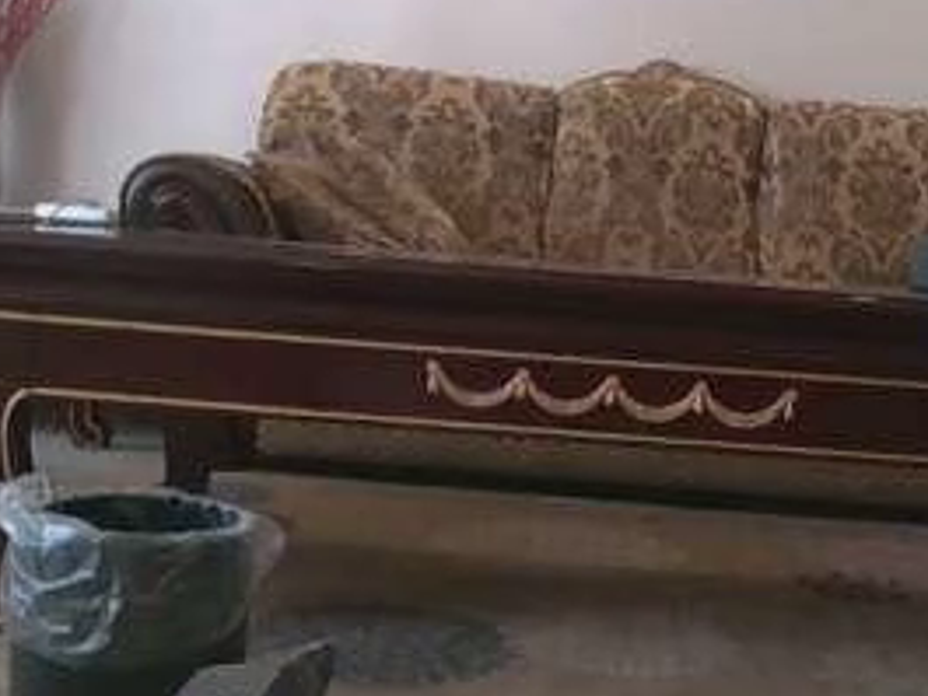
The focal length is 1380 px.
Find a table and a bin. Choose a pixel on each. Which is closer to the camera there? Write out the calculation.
Table: at (611, 386), depth: about 168.7 cm
Bin: at (124, 589), depth: about 118.6 cm
Depths: 118.6 < 168.7
Closer to the camera: bin
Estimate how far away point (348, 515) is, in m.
2.568
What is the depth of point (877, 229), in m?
3.400
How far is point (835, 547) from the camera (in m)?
2.638
